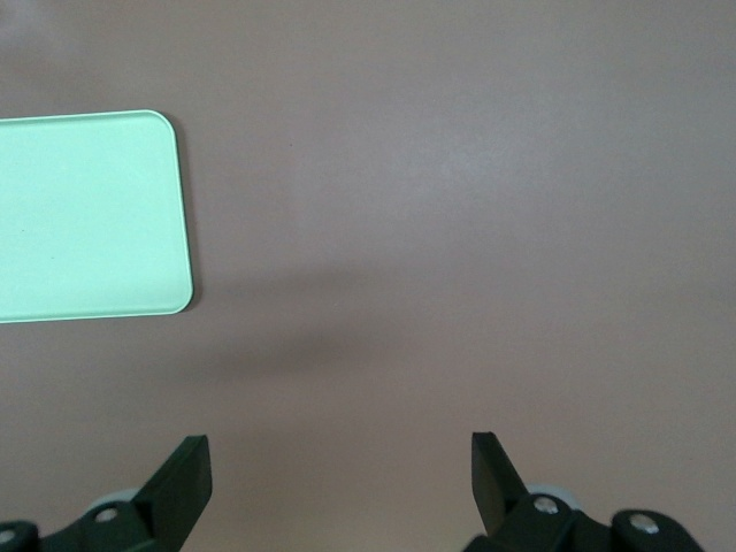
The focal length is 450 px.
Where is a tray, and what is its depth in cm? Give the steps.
Location: (93, 229)
Edge pixels: (86, 114), (96, 316)
Apparent size = √((96 - 86)² + (316 - 114)²) = 202 px
Actual size ≈ 26.8 cm
Distance from the camera = focal length · actual size / apparent size = 450 · 26.8 / 202 = 59.7 cm
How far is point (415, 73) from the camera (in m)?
0.549
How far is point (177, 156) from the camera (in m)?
0.573
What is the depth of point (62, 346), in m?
0.620
